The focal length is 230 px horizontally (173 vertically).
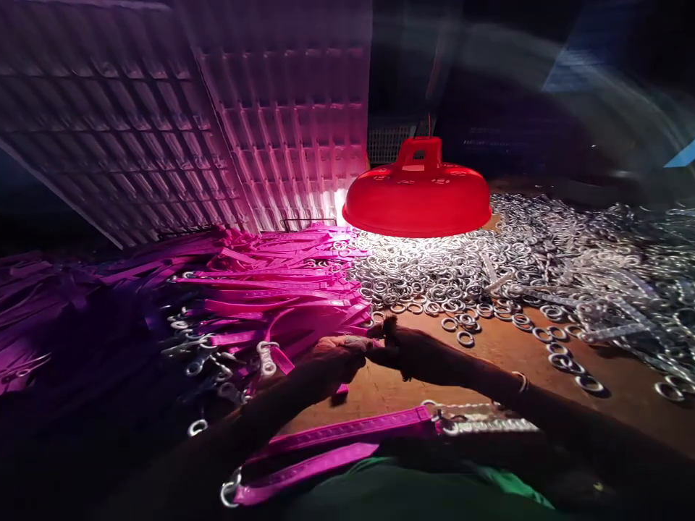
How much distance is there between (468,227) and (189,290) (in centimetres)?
52.5

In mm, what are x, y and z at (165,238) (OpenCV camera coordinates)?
(-501, -81, 607)

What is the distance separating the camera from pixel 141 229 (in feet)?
1.867

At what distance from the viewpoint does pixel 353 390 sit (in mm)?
343

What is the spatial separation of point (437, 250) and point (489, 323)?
220mm

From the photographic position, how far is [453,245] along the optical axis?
21.05 inches

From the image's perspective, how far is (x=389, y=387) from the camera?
1.128 feet

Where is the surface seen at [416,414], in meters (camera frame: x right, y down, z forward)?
(0.089, 0.264, 0.293)

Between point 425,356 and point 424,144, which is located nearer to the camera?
point 425,356

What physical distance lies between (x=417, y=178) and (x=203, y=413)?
21.90 inches

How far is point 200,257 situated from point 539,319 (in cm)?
78.7

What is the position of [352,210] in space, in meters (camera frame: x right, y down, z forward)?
(0.008, -0.122, 0.408)

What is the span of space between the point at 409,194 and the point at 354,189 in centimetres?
11.4

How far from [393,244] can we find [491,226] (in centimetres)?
36.4

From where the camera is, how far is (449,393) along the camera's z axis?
1.097ft

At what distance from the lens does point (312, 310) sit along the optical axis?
15.52 inches

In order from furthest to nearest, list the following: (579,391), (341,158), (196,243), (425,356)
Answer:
(196,243)
(341,158)
(579,391)
(425,356)

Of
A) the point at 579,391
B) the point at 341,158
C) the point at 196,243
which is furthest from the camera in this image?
the point at 196,243

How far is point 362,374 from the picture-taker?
14.26 inches

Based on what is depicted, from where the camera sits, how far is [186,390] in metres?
0.324

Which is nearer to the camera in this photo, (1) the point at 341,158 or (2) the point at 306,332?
(2) the point at 306,332

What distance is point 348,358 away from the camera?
0.867 ft

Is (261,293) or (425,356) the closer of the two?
(425,356)
